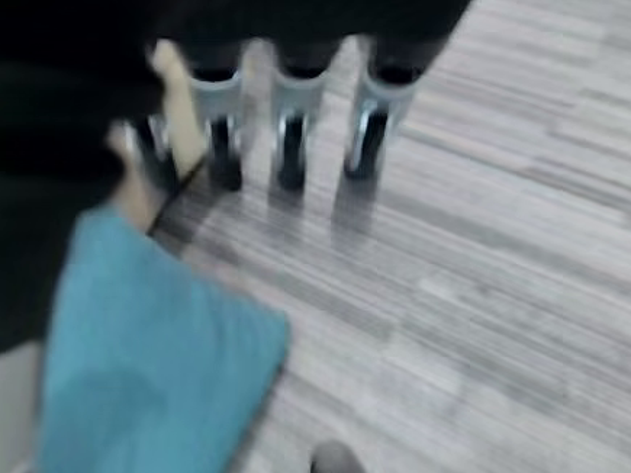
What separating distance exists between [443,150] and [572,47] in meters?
0.324

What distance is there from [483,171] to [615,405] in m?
0.373

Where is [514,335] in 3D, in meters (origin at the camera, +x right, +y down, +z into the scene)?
(0.267, 0.136, 0.653)

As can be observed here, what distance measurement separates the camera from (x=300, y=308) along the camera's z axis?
678 millimetres

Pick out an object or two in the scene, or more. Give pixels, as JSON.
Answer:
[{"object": "blue cushion", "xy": [147, 386]}]

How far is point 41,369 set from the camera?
77 millimetres

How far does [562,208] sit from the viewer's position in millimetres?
747

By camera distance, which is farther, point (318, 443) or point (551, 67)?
point (551, 67)

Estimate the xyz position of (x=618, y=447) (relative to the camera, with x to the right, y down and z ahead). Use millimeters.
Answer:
(365, 257, 588)

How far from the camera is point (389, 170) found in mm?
784

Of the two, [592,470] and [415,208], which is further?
[415,208]

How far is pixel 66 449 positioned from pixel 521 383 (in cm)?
55.4

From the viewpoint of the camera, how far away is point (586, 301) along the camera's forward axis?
0.677 metres

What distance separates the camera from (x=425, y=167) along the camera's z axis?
30.95 inches

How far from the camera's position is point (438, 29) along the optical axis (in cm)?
9.7

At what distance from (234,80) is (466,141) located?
2.387 feet

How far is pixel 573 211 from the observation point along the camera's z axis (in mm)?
745
